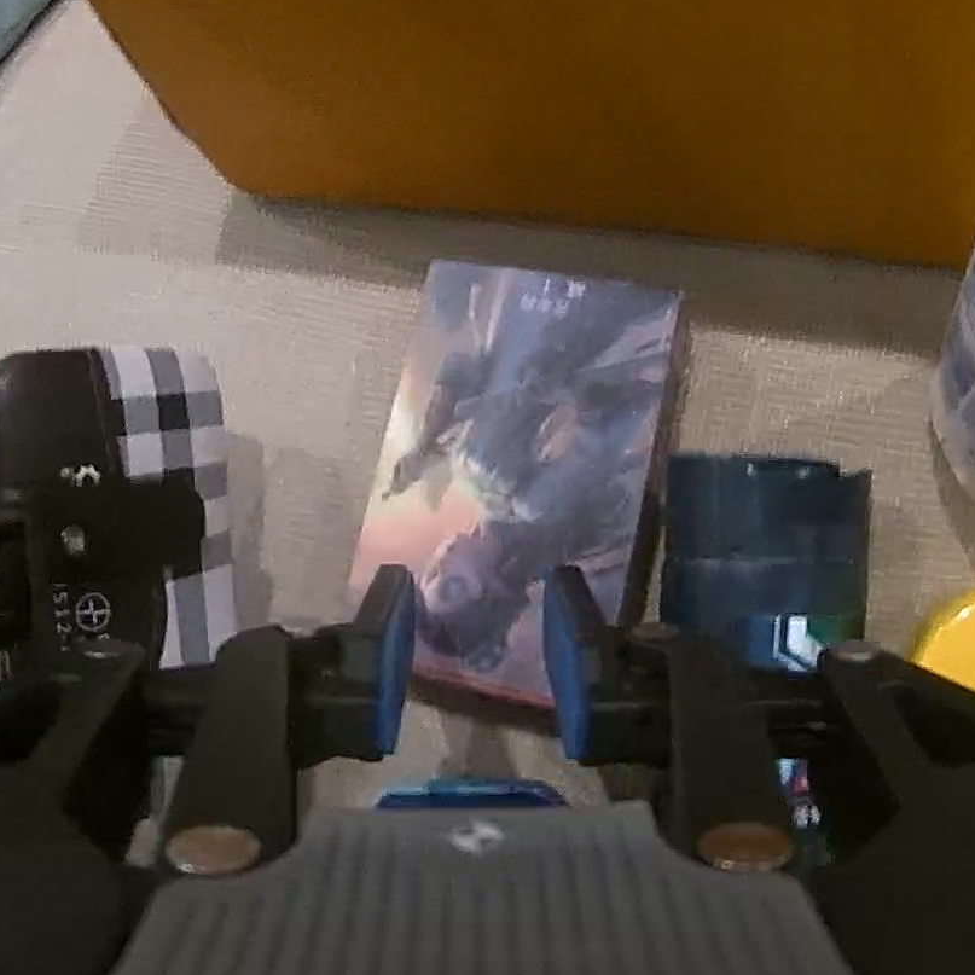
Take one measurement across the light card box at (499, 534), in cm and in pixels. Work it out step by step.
Physical span ≈ 8.6 cm
Endpoints: (461, 687), (565, 276)
Span in pixels = sqrt((565 - 461)^2 + (687 - 276)^2) = 424 px
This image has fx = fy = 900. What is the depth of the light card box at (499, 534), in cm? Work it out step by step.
Distance from the camera = focal length * physical span / span in pixels = 900 * 8.6 / 424 = 18.3 cm
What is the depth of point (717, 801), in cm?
6.2
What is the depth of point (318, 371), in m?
0.224
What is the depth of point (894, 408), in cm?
18.8
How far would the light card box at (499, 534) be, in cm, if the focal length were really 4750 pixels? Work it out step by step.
Distance from the camera = focal length * physical span / span in pixels = 4750 * 8.6 / 424 = 96.3 cm
